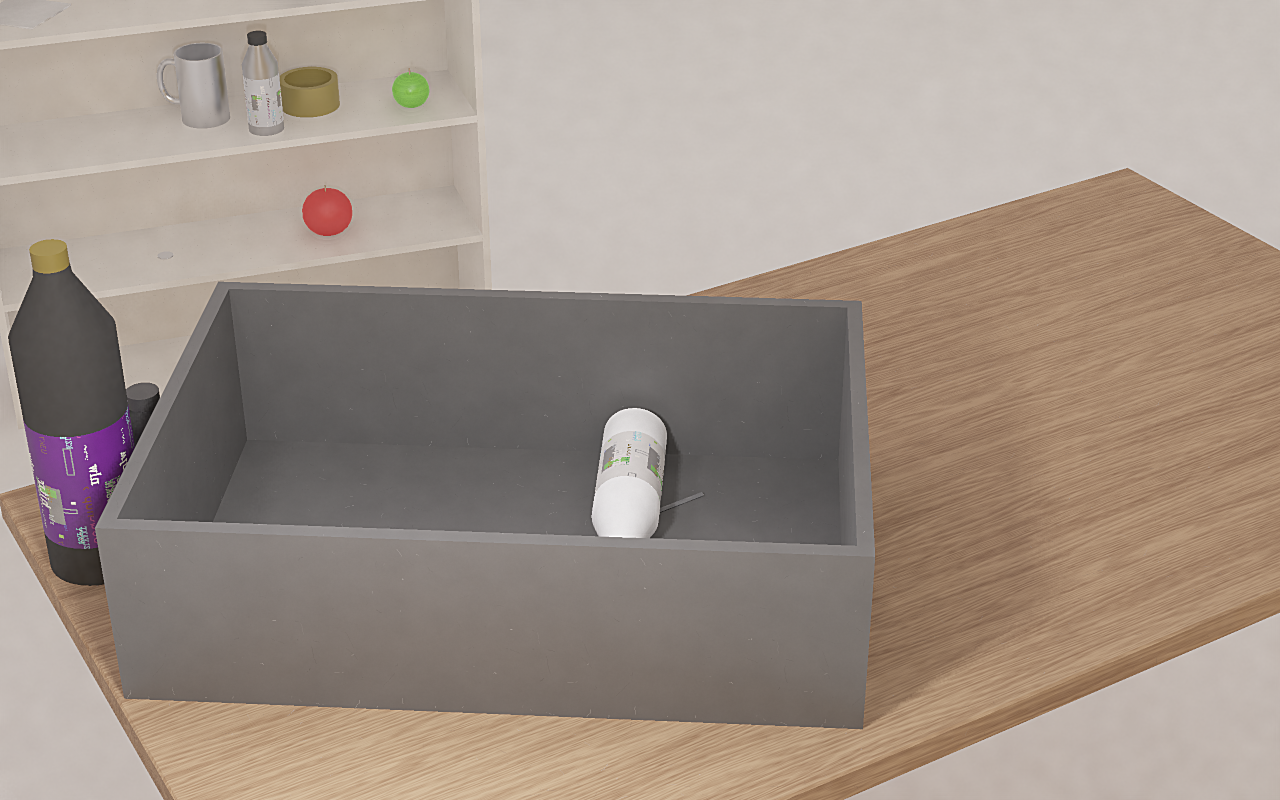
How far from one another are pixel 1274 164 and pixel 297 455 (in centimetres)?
277.7

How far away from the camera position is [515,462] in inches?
77.96

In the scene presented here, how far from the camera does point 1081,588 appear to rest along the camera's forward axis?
1.814 m

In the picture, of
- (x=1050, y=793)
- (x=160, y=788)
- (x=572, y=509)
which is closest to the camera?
(x=160, y=788)

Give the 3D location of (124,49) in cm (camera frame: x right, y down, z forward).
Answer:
(-81.9, -55.7, 329.3)

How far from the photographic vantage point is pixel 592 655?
1634 millimetres

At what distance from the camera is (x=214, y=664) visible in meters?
1.664

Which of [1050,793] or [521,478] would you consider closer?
[521,478]

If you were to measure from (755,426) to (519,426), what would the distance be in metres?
0.226

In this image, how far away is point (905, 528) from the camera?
1.891 meters

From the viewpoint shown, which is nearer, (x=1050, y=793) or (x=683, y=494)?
(x=683, y=494)

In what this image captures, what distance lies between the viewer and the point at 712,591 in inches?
62.73

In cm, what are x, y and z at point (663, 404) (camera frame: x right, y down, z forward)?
(2.2, 0.4, 196.3)

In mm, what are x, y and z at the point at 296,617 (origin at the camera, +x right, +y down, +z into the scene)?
(-271, 171, 1633)

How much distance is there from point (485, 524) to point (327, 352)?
23.0 centimetres

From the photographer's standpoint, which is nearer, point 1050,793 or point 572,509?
point 572,509

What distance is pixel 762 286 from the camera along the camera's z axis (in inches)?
89.94

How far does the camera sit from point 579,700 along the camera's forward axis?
165.9 centimetres

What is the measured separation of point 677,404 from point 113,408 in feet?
1.722

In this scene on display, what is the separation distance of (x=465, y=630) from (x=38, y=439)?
16.37 inches

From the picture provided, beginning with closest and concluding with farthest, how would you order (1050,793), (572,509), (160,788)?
(160,788)
(572,509)
(1050,793)

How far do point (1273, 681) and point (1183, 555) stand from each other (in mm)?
1046

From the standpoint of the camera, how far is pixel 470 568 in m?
1.597
